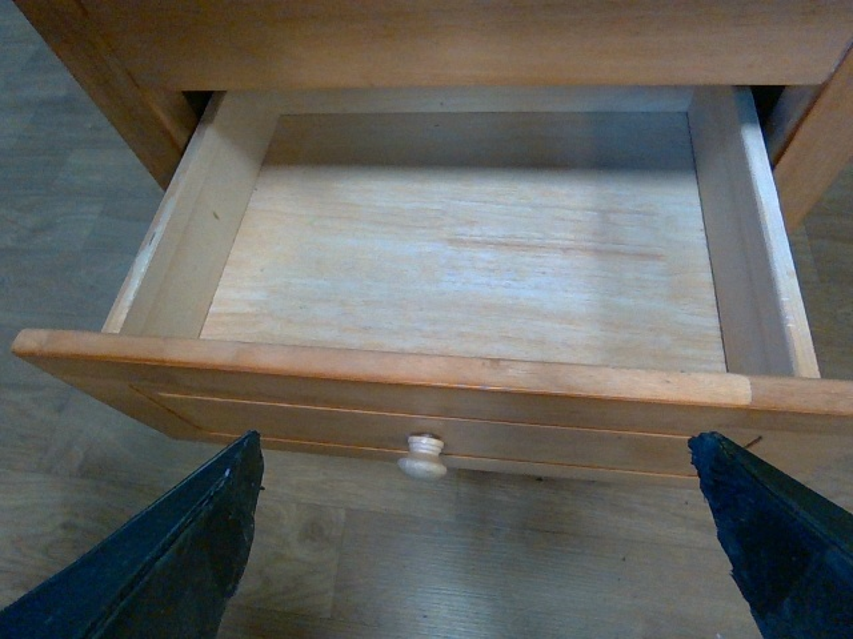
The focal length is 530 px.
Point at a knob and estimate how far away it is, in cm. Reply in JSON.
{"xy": [424, 457], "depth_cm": 25.6}
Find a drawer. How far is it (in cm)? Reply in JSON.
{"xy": [401, 380], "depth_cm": 21.0}
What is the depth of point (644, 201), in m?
0.363
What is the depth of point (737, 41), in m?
0.247
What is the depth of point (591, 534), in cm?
54.0
